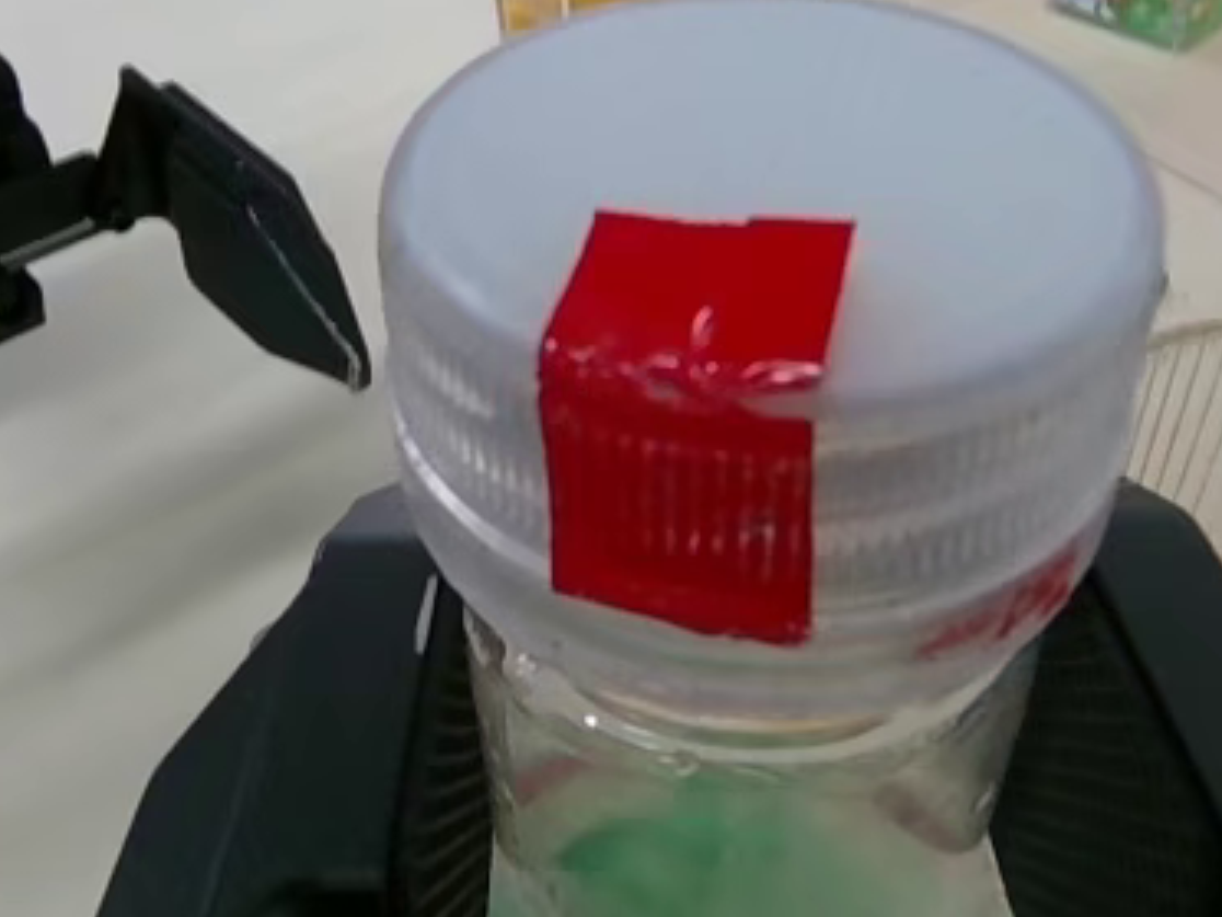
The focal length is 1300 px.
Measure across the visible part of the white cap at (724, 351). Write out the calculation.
Real size ~ 3.5 cm
Edges: (389, 351), (1144, 351)
Size in the image = 1144 - 389 = 755 px
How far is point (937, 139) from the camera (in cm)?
6.4
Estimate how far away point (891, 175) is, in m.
0.062
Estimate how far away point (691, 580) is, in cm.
5.6
